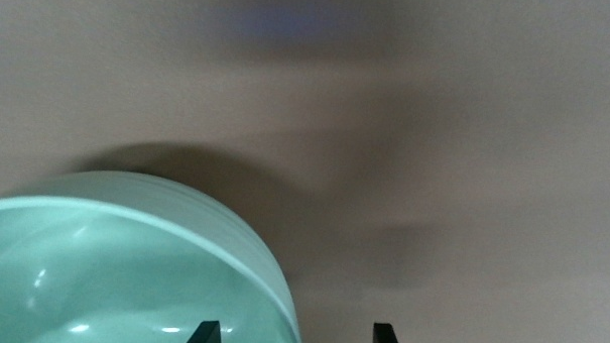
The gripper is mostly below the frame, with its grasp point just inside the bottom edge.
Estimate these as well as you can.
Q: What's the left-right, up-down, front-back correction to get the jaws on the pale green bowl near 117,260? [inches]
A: Move 3.2 inches to the left, 1.2 inches up and 0.5 inches forward.
